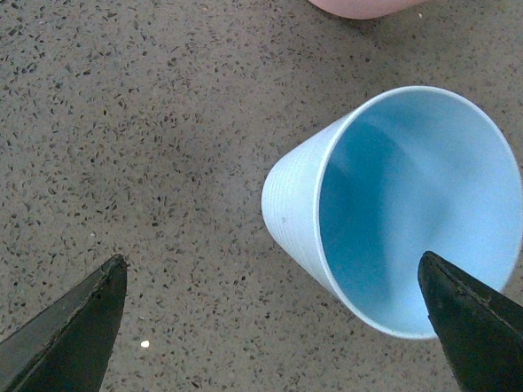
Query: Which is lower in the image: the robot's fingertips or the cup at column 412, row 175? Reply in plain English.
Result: The robot's fingertips are lower in the image.
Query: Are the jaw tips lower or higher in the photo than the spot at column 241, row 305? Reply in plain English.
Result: The jaw tips are higher in the photo.
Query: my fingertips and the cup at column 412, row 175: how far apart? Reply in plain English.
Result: The fingertips are 8.4 cm from the cup at column 412, row 175.
